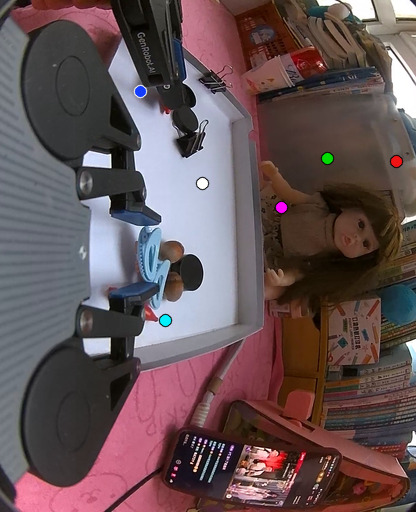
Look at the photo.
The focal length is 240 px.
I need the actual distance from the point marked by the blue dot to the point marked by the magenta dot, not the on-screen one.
Approximately 10.7 inches.
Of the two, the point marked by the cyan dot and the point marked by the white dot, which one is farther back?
The point marked by the white dot.
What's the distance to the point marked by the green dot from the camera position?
Approximately 15.5 inches.
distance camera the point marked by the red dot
Approximately 12.7 inches.
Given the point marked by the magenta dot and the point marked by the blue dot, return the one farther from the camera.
The point marked by the magenta dot.
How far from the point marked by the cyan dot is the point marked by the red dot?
Approximately 18.3 inches.
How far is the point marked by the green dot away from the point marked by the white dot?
Approximately 11.4 inches.
